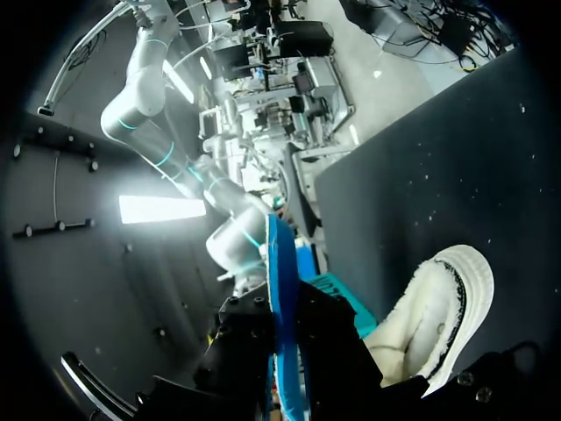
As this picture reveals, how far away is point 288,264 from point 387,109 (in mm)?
1369

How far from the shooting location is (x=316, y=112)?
1955 millimetres

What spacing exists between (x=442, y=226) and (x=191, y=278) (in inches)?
162.74

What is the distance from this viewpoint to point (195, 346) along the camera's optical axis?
2.752 m

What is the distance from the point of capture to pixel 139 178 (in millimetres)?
2124

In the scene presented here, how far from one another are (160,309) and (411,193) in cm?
338.6

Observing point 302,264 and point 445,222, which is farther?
point 302,264

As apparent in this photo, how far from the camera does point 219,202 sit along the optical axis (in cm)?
46.0

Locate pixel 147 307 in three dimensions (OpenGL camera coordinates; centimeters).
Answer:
(-208.6, -138.0, -196.2)

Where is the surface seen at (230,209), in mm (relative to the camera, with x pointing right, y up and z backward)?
(-131, 16, -431)

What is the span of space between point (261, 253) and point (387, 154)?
32.2 cm

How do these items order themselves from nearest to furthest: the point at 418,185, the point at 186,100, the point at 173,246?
the point at 418,185, the point at 173,246, the point at 186,100

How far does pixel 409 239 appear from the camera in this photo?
0.629 feet

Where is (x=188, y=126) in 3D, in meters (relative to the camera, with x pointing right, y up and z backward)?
(-2.335, 2.148, -3.654)

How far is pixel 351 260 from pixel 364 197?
0.202m

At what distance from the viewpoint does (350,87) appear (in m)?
1.321

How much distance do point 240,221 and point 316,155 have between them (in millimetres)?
1046

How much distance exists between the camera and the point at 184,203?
2.418 m

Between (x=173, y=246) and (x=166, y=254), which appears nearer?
(x=166, y=254)

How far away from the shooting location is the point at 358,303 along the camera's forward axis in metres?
0.407

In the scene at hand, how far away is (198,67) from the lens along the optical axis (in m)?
3.472

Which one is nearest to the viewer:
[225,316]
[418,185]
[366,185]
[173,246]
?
[225,316]

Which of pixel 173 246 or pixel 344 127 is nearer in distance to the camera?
pixel 344 127
